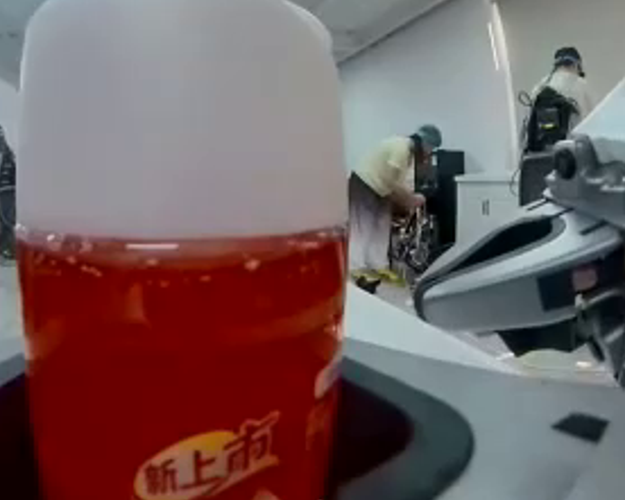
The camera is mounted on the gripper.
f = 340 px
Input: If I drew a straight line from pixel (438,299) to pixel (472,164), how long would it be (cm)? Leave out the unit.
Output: 438.5
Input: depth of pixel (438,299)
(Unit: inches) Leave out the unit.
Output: 7.3
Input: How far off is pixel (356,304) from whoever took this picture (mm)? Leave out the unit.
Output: 1048
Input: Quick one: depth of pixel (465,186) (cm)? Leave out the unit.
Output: 359.0
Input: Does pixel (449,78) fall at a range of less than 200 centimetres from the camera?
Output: nope
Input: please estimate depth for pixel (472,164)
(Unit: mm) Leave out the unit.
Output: 4057
